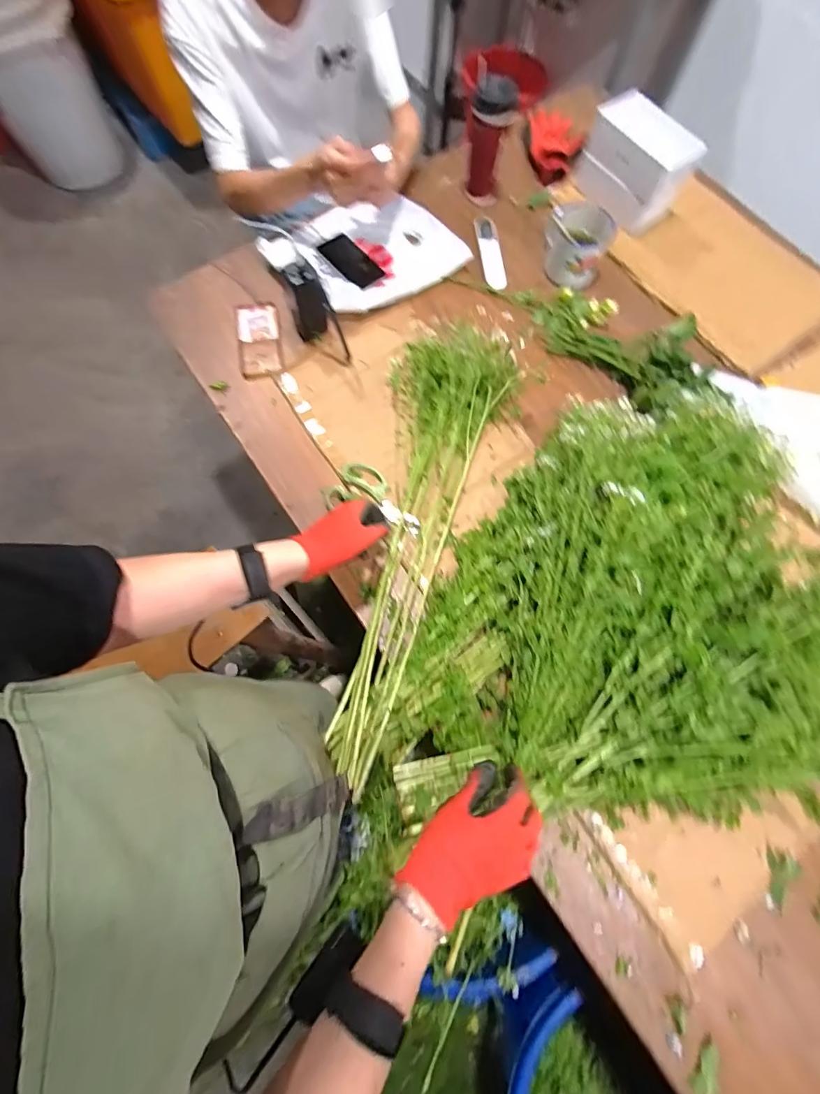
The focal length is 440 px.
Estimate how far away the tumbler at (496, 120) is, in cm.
86.9
